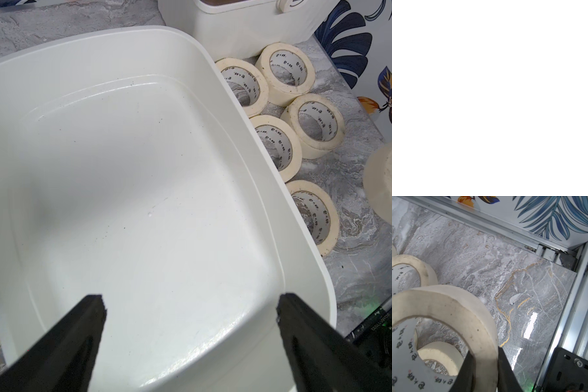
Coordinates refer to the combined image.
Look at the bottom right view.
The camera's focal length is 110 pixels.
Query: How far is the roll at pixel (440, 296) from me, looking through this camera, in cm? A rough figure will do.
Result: 7 centimeters
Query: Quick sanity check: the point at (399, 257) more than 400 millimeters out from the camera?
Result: no
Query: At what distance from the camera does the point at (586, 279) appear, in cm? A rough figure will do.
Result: 23 centimeters
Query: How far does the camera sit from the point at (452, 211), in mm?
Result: 270 millimeters
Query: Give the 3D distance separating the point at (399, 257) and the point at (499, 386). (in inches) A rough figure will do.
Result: 10 inches
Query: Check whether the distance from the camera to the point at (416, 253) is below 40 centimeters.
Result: yes
